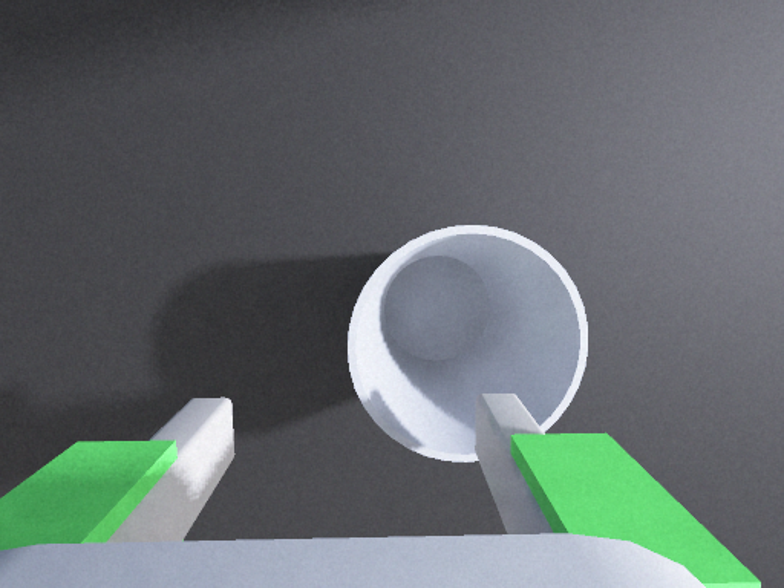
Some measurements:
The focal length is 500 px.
Prompt: Is the cup on the gripper's line, within 4 centimetres?
Response: No

Prompt: Tell me the gap between the fingertips and the spot at pixel (258, 205). Spell it out.
Response: Fourteen centimetres

Prompt: Which direction along each gripper axis, and how far, to get the fingertips on the spot at pixel (755, 66)? Spell it out.
Response: Right twenty centimetres, up fifteen centimetres and forward eleven centimetres

Prompt: In a straight line, how far is the spot at pixel (285, 244) from the fingertips? Spell it out.
Response: Thirteen centimetres

Prompt: What is the projected distance from the fingertips to the cup along the approach direction? Spell it out.
Response: Ten centimetres

